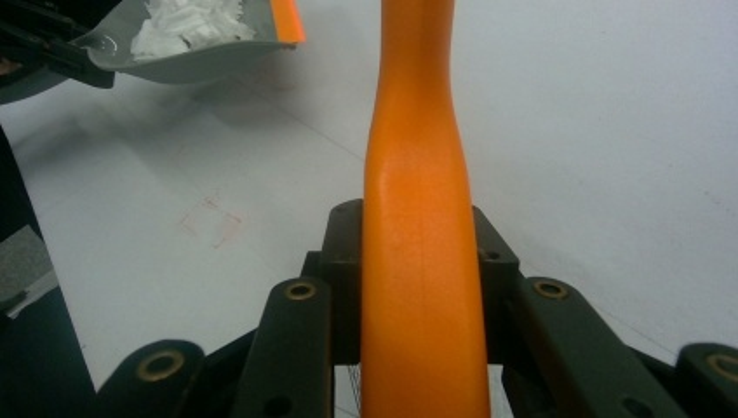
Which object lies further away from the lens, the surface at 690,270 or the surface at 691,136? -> the surface at 691,136
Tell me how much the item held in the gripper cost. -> I can't tell its price from a photo.
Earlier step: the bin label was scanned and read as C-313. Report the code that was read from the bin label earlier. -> The bin label was read as C-313.
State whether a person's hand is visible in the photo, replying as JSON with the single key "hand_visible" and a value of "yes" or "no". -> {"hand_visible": "no"}
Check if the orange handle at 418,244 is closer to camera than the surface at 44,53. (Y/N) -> Y
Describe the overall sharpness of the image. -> Slightly soft and grainy
